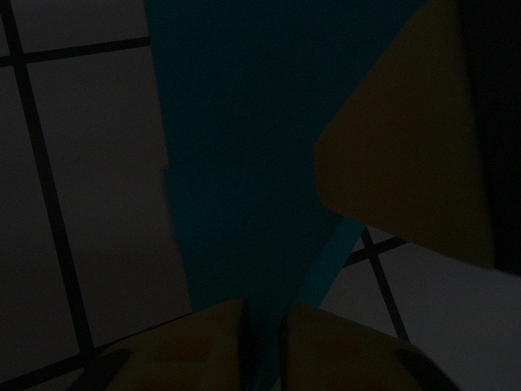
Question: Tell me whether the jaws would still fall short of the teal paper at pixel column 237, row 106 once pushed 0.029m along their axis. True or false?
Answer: True

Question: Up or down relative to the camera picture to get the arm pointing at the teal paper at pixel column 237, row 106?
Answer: Up

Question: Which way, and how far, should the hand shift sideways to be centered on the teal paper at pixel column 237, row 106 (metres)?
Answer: Left by 0.01m

